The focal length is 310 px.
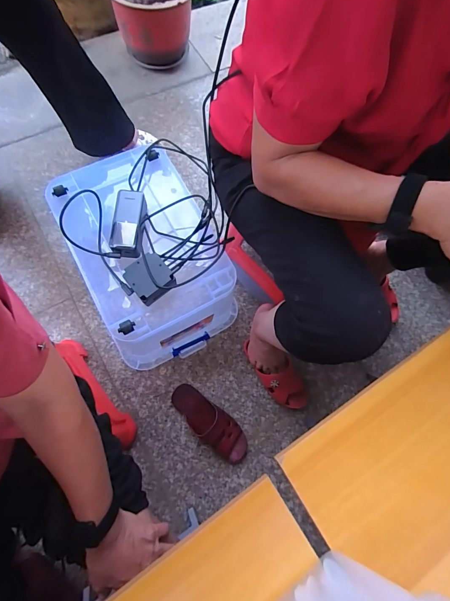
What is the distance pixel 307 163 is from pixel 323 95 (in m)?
0.072

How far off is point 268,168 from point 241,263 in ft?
1.374

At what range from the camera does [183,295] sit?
0.644 metres

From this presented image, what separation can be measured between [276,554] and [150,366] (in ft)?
1.869

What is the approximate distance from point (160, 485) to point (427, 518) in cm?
60.0

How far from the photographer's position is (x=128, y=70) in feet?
3.357

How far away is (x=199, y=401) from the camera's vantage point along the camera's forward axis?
2.575 feet

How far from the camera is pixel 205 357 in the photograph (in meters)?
0.851

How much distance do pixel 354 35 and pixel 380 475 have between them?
0.436 metres

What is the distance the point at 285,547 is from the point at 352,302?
0.278 m

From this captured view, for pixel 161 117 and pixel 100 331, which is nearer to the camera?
pixel 100 331

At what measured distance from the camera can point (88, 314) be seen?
84.6 cm

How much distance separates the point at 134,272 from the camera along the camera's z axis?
593 mm

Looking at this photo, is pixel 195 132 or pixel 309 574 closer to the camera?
pixel 309 574

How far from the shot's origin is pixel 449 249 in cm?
33.4

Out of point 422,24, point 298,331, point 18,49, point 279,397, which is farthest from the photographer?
point 279,397

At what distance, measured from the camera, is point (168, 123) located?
1.010 metres

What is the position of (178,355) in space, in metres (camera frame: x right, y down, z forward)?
(-0.123, 0.142, 0.828)

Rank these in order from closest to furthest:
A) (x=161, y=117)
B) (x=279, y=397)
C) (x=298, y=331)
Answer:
(x=298, y=331) → (x=279, y=397) → (x=161, y=117)

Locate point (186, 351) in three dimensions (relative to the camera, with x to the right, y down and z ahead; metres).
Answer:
(-0.104, 0.134, 0.833)

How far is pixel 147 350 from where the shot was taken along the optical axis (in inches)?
32.58

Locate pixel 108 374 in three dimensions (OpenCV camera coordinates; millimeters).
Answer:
(-302, 190, 813)

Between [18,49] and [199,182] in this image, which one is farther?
[199,182]
